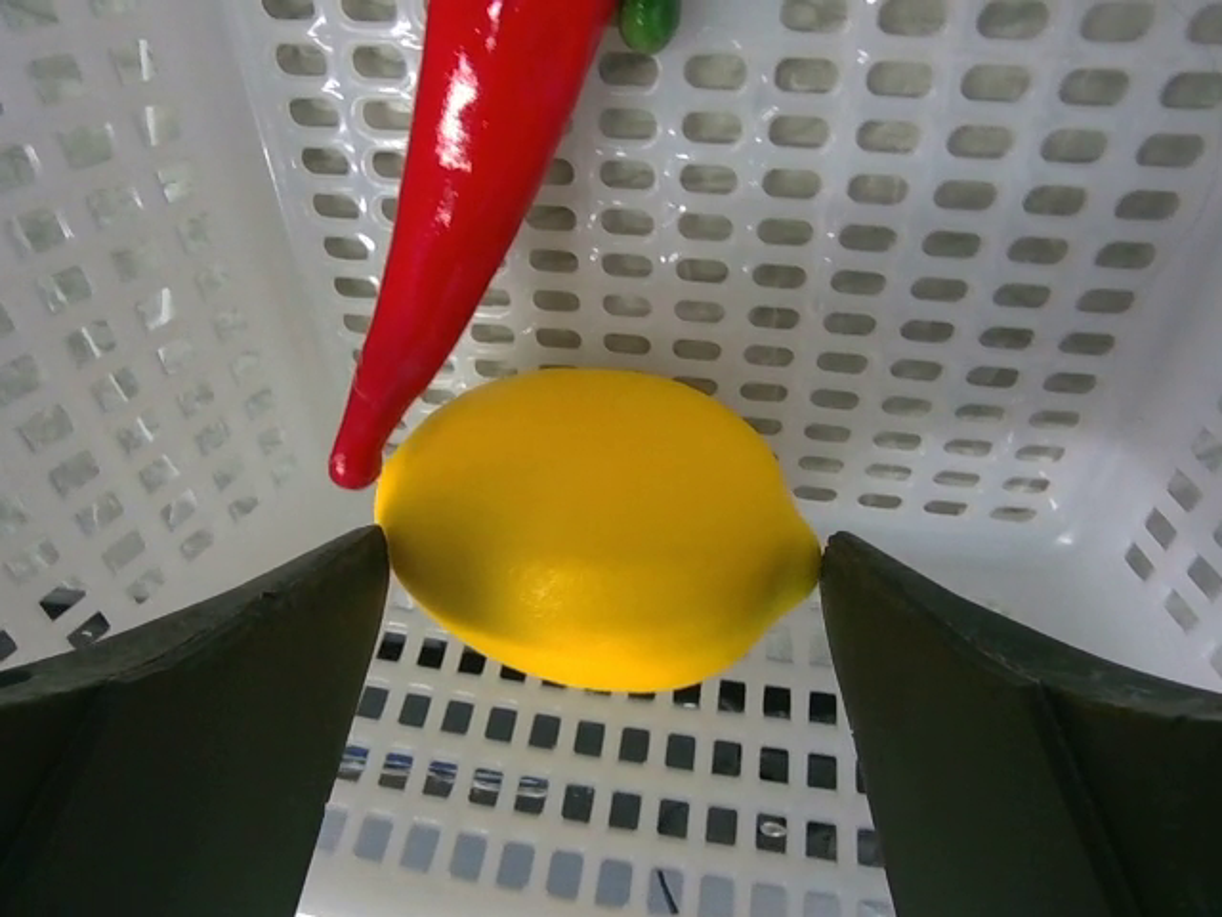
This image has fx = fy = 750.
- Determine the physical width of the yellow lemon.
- 0.074 meters
